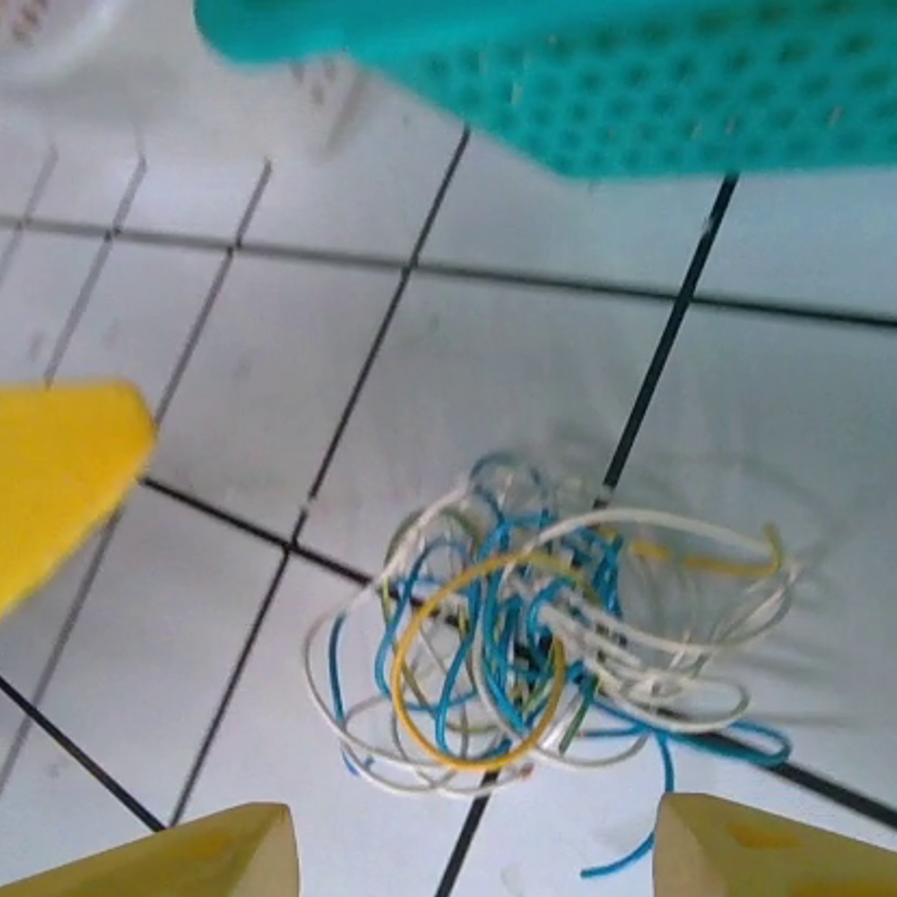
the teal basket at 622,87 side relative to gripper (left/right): right
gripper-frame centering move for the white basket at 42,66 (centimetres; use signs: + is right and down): [-11.7, -8.2]
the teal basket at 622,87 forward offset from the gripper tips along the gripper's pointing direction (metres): 0.133
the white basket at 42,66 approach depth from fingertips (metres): 0.200
